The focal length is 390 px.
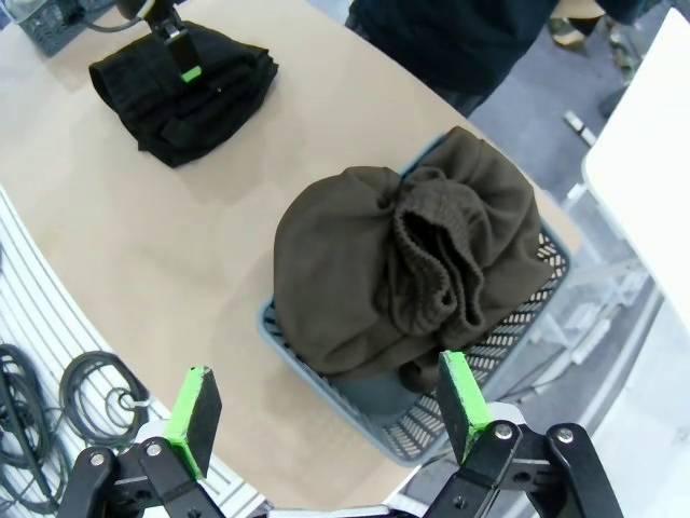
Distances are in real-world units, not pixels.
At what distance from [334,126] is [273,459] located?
0.457 m

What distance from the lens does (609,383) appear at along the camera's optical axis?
1459 millimetres

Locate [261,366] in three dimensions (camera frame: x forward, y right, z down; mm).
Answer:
(470, -103, 126)

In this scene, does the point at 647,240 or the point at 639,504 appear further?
the point at 639,504

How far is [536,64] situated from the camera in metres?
1.717

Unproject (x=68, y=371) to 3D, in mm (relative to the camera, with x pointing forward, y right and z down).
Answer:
(553, -485, 188)

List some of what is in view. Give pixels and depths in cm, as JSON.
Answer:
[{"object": "brown bottoms", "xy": [400, 264], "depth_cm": 37.8}]

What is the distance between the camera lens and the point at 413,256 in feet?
1.145

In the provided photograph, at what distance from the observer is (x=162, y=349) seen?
18.06 inches

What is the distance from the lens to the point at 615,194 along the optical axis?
592 millimetres

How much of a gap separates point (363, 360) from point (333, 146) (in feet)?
0.969

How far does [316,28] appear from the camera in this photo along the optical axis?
0.571 meters

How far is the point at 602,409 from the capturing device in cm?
140.3

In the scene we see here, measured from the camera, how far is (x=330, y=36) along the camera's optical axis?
569 millimetres

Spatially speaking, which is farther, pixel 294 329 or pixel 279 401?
pixel 279 401

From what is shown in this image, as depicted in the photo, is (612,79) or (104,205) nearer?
(104,205)

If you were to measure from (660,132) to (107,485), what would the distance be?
103.8 centimetres

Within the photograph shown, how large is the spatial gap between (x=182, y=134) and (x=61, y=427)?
56.1 cm
